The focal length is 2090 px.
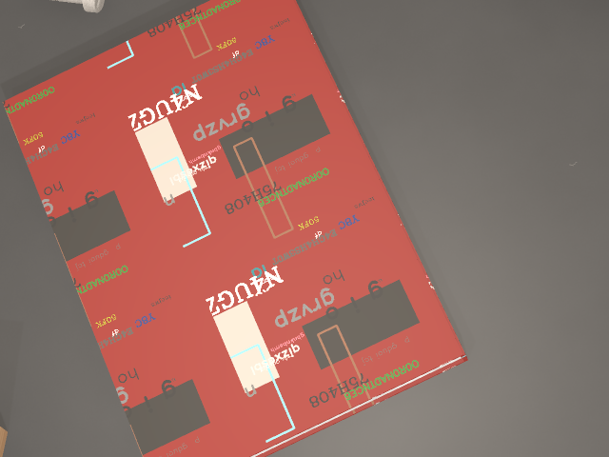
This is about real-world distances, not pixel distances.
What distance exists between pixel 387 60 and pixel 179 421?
0.21m

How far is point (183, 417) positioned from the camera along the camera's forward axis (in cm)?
97.8

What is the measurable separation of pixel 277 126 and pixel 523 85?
0.398ft

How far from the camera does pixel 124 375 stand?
993 mm

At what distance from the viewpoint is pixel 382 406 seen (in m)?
0.97

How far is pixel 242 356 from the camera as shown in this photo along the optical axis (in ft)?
3.22

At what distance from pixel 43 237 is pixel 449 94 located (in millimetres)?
214

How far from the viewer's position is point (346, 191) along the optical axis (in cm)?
100.1

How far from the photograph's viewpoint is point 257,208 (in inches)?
39.69

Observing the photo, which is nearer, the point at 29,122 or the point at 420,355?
the point at 420,355

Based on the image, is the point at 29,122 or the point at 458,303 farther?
the point at 29,122

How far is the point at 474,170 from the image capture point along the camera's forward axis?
100.1cm

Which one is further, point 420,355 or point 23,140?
point 23,140

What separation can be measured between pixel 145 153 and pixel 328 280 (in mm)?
118

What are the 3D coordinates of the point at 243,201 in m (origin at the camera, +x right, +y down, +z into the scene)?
(-0.030, -0.013, 1.011)

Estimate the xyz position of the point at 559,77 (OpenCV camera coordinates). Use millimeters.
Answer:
(123, -73, 1009)

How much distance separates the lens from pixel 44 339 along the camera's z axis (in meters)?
1.02

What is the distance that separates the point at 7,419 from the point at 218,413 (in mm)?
109

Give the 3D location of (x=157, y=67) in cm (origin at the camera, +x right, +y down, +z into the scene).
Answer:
(-7.4, -8.1, 104.8)

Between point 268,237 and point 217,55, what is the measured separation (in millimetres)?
103

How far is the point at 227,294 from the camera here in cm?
99.6
